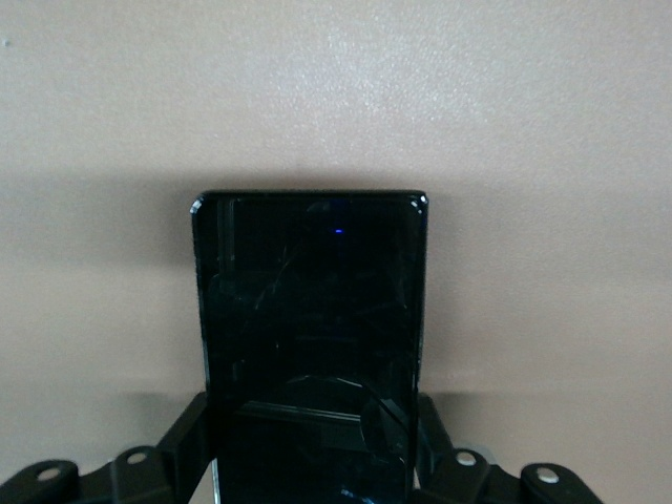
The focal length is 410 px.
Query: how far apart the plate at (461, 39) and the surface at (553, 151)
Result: I don't see a plate.
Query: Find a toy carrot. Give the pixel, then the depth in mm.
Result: I don't see the toy carrot anywhere in the frame.
